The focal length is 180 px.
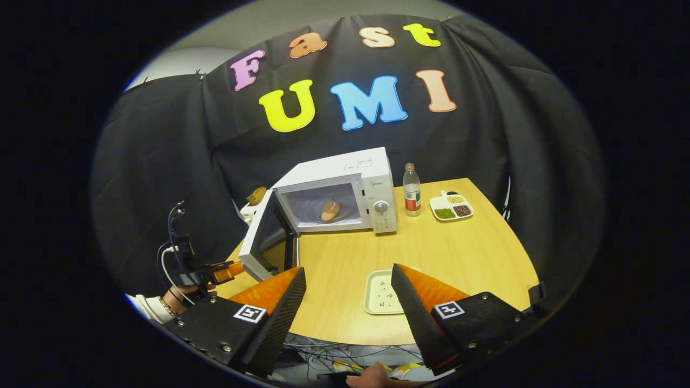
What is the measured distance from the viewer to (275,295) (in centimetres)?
9.3

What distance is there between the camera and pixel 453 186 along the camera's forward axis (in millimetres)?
718

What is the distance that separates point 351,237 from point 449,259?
1.150 ft

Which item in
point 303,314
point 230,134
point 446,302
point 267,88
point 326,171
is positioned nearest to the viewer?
point 446,302

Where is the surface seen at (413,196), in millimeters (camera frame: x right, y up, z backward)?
(239, 5, -579)

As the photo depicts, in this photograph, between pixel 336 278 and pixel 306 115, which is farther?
pixel 306 115

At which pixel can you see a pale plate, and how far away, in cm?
[383,291], 37.6 cm

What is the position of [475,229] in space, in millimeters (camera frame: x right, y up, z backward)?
(434, -119, -448)

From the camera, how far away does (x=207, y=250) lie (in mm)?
956

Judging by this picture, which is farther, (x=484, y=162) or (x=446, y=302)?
(x=484, y=162)

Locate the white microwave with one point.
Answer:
(345, 186)

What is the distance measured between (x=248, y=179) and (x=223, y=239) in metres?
0.585

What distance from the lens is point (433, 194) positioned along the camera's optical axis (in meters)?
0.704

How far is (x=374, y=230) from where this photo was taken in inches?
22.63

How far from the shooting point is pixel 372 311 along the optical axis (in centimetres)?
32.6

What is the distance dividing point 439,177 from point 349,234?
0.599 meters

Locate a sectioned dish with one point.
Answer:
[452,206]

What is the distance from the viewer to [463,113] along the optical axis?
0.624 m

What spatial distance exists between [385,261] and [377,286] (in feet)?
0.320

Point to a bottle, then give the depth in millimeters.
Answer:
(412, 189), 569 millimeters

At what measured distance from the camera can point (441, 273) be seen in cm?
36.5
